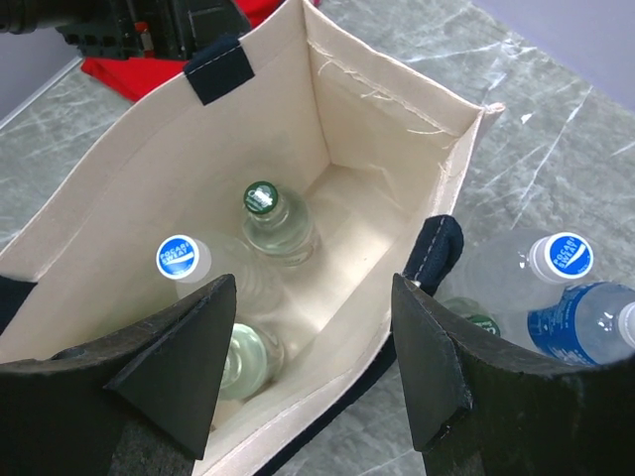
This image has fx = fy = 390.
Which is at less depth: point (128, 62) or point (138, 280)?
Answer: point (138, 280)
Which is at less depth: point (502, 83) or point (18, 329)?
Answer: point (18, 329)
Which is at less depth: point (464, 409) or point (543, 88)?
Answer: point (464, 409)
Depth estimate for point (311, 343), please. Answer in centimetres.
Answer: approx. 42.2 centimetres
